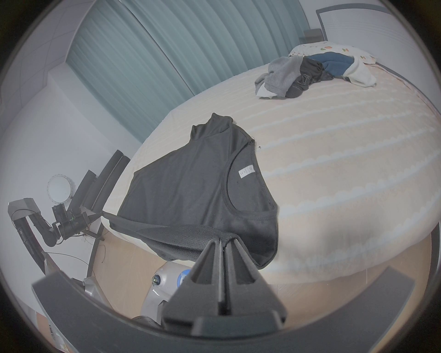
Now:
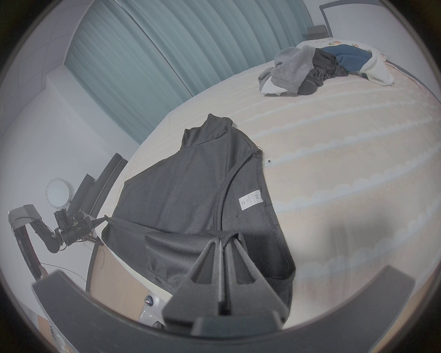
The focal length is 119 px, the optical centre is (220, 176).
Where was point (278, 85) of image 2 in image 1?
[270, 90]
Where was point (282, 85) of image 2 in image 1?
[273, 90]
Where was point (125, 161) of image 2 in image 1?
[126, 158]
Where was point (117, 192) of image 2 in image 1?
[125, 183]
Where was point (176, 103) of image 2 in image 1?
[177, 102]
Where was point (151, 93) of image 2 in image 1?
[153, 92]
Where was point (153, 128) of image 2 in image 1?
[154, 125]
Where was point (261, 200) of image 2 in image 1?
[253, 170]
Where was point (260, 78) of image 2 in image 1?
[256, 83]
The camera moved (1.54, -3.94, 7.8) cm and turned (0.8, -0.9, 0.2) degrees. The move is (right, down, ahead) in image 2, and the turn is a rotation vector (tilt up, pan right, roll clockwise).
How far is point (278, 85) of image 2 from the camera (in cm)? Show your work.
In image 1: (270, 90)
Lens distortion: too large to triangulate
Depth ≈ 25.6 cm
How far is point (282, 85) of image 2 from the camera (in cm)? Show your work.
In image 1: (273, 90)
Lens distortion: too large to triangulate
Depth ≈ 24.5 cm
